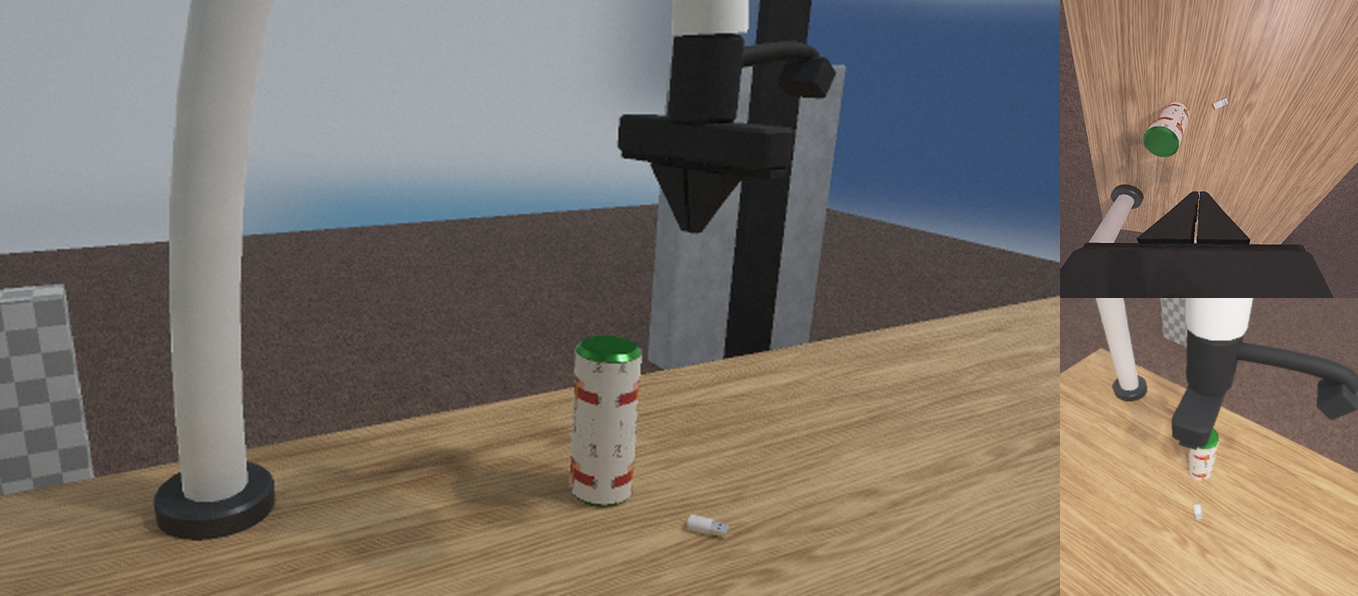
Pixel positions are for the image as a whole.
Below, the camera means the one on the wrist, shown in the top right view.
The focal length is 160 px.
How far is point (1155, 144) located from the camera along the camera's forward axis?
9.05 inches

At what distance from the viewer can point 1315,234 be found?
74.86 inches

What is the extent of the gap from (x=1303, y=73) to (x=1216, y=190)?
0.356 meters

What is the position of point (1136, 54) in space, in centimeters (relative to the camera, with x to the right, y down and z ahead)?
(-13.3, -17.2, 28.6)

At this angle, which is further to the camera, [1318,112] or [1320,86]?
[1318,112]

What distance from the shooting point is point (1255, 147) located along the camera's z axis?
385 mm

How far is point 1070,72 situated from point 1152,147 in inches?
47.07

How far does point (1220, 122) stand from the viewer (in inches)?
13.86

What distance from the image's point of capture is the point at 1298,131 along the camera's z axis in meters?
0.361

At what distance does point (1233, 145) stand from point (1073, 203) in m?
2.040

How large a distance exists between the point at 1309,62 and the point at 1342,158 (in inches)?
10.57

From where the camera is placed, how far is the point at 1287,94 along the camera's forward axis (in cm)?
31.9

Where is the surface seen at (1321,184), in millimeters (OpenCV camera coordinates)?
(324, 102, 447)

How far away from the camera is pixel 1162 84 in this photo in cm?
31.2

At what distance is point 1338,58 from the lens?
0.929 feet

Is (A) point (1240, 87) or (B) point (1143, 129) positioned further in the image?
(B) point (1143, 129)

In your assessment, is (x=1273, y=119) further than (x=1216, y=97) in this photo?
Yes
